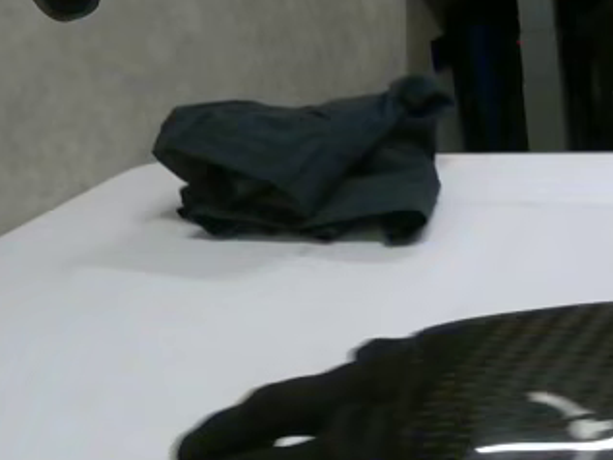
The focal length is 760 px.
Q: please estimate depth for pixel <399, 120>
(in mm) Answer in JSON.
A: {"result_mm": 681}
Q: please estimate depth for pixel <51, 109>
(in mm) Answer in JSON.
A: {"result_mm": 895}
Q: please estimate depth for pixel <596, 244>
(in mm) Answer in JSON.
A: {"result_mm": 536}
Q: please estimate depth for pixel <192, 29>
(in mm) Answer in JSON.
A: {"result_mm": 1099}
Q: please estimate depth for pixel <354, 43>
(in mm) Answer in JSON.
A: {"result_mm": 1527}
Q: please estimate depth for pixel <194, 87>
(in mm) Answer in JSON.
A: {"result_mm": 1111}
